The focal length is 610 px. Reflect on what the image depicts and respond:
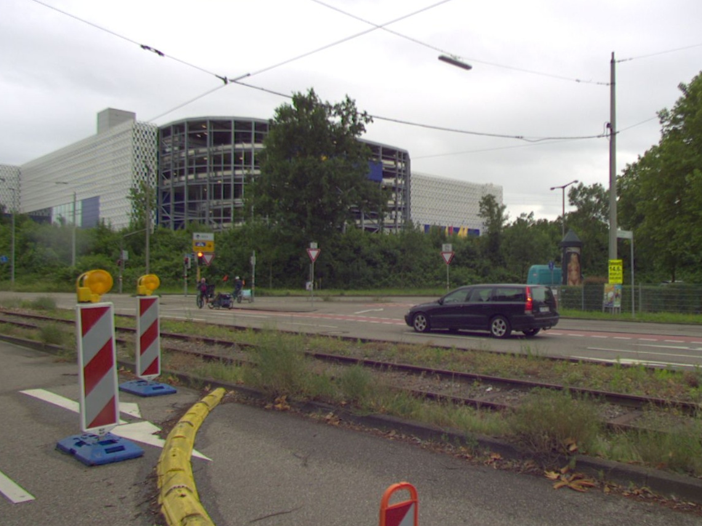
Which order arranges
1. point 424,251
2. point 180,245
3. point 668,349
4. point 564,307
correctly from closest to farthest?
point 668,349 → point 564,307 → point 424,251 → point 180,245

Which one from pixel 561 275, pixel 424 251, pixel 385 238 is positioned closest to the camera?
pixel 561 275

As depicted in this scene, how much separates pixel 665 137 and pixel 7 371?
130 ft

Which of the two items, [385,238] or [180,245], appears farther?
[385,238]

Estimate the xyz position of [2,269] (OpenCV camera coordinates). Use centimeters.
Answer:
(-3624, 70, 6946)

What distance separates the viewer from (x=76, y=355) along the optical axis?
12.1 metres

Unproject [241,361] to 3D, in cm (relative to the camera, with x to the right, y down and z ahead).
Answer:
(-192, 171, 1130)

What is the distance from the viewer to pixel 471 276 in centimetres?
7254

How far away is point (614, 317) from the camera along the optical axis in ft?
71.3

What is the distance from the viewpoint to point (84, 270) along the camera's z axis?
212 feet

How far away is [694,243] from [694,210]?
1895mm

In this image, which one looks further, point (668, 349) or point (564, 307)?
point (564, 307)

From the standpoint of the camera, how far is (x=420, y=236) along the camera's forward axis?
6633cm

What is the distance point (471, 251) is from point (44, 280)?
47.1 metres

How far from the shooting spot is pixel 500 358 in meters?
10.9

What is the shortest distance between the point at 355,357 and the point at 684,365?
20.6 feet

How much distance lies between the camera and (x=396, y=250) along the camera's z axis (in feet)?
248

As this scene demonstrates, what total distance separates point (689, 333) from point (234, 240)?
209ft

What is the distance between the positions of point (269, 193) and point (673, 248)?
44.3 meters

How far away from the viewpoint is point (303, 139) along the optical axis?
2590 inches

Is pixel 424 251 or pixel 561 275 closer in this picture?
pixel 561 275

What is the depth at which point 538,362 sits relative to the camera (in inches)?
424

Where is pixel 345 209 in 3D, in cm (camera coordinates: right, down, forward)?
(-38, -532, 6312)
